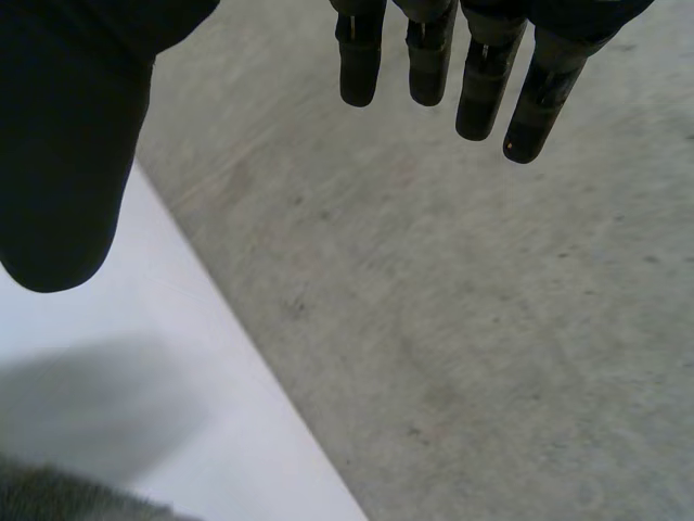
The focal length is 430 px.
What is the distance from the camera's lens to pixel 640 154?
0.491m

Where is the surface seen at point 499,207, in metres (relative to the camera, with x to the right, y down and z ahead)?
(0.186, -0.059, 0.510)

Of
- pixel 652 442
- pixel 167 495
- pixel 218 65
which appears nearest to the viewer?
pixel 167 495

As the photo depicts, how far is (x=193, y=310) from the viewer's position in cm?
45.1

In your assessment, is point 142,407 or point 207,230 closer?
point 142,407

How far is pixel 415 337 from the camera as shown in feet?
1.694

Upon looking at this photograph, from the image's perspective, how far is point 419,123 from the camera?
20.80 inches

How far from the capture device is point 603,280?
0.490m

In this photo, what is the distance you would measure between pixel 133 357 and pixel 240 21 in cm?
46.5

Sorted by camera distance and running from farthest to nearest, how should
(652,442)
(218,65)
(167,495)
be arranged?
(218,65) → (652,442) → (167,495)

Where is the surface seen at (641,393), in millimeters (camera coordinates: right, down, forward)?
(337, 154, 479)

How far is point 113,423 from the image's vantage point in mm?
258

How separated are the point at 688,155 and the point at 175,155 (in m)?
0.626

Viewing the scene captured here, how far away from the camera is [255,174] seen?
0.554 metres

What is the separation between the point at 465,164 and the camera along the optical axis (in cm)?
51.8

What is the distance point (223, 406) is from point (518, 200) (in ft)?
1.297

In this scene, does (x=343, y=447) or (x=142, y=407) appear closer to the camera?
(x=142, y=407)

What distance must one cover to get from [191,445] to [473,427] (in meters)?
0.333

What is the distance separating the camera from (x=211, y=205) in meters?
0.561

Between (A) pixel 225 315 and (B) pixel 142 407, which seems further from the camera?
(A) pixel 225 315

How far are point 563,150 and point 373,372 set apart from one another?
34.9 centimetres

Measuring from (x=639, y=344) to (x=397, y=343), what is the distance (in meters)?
0.274

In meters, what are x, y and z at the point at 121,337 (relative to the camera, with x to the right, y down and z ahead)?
(-0.165, 0.060, 0.317)
